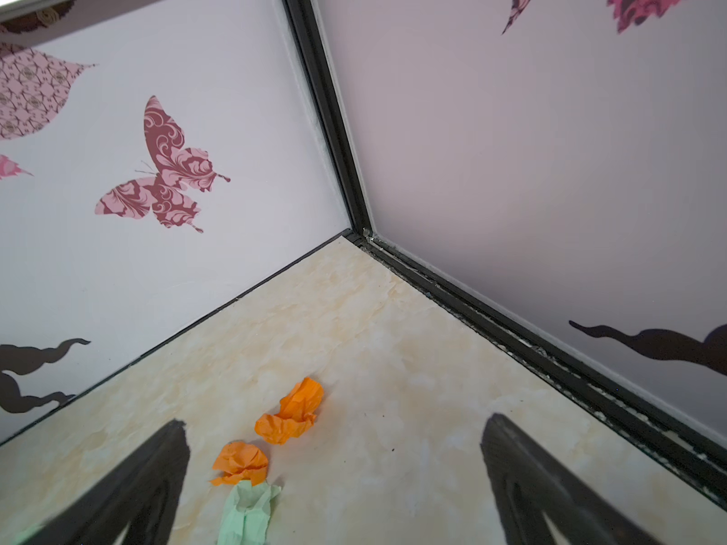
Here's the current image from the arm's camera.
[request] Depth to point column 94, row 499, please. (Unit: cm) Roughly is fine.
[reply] 6 cm
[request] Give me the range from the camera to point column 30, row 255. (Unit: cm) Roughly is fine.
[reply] 37 cm
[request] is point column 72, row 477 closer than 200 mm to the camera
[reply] no
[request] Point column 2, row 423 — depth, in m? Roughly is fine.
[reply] 0.41 m
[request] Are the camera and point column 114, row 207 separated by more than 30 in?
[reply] no
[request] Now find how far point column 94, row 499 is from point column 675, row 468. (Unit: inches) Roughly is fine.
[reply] 12 in
